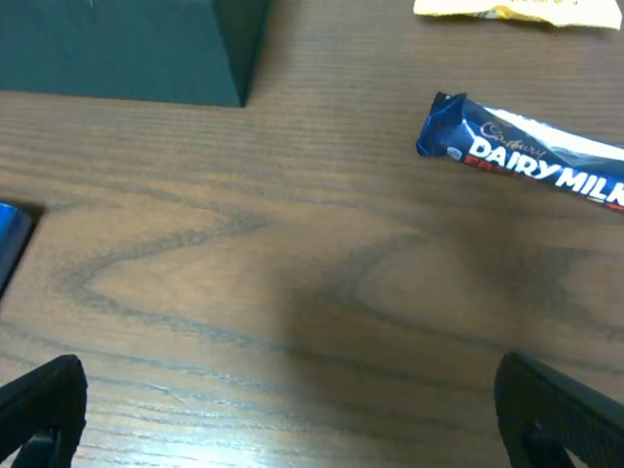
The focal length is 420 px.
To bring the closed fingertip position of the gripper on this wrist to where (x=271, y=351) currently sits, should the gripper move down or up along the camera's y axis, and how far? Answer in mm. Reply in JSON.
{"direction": "down", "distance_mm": 21}

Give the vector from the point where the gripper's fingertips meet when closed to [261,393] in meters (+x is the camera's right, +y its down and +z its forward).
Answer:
(-0.017, 0.039, 0.098)

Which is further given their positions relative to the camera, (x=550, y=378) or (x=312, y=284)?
(x=312, y=284)

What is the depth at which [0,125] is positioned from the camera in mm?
255

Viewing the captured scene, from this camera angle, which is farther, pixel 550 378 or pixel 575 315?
pixel 575 315

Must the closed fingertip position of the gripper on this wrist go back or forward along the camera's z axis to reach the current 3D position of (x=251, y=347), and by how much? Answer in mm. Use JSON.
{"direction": "forward", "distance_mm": 106}

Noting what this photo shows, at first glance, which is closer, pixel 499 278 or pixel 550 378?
pixel 550 378

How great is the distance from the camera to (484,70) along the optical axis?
25.9 centimetres

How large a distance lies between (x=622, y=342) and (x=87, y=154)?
29.5 cm

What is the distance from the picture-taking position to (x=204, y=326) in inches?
8.06

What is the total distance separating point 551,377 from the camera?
8.1 centimetres

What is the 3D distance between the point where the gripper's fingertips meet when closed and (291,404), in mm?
105

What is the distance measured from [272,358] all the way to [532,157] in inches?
6.14

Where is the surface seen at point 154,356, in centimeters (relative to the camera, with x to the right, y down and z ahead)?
(-7.7, 6.0, 20.0)

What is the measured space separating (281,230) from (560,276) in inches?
5.43

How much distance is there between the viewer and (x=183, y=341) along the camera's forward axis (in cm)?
20.2

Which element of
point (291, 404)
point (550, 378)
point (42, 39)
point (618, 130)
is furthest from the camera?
point (618, 130)

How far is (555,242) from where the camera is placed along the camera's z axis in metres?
0.217

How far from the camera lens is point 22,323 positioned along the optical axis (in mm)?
207

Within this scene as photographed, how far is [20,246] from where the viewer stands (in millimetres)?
219

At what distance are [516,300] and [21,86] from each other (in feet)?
1.014

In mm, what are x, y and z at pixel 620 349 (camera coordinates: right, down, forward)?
(138, 51, 197)

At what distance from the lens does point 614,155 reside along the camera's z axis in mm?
216

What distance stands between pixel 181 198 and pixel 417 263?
131mm

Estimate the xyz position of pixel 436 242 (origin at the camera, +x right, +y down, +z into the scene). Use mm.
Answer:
(62, 4, 218)

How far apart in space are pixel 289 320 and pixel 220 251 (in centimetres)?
5.1

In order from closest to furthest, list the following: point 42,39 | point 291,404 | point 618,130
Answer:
1. point 291,404
2. point 42,39
3. point 618,130
